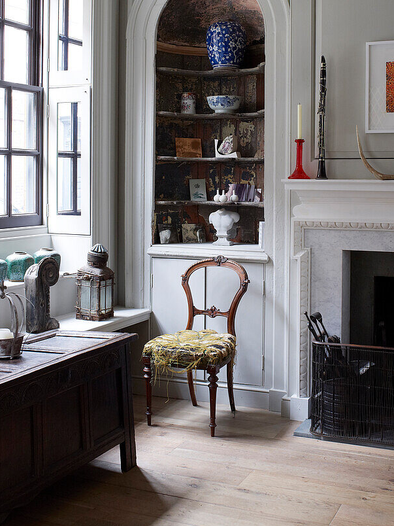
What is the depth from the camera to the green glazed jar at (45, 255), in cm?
419.5
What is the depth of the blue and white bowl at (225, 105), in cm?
459.4
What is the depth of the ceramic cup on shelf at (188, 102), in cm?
474.2
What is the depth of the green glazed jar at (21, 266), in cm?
392.8
